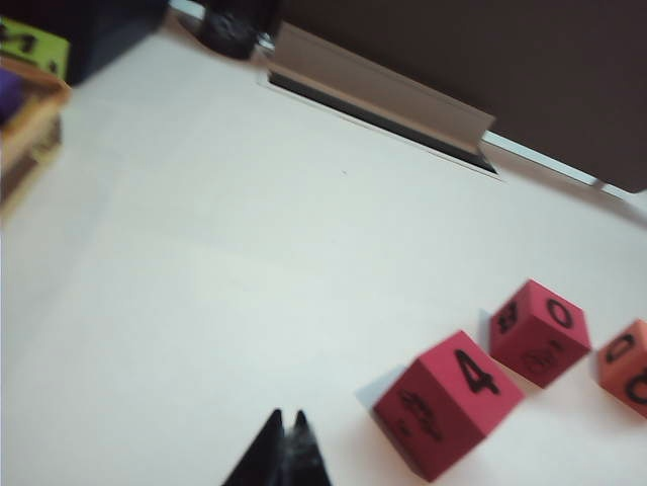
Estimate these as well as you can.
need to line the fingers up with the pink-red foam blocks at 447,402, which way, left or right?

Right

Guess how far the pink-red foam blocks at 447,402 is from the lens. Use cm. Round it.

Approx. 23 cm

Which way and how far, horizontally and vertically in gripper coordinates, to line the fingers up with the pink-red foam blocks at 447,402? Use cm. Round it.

7 cm right / 10 cm down

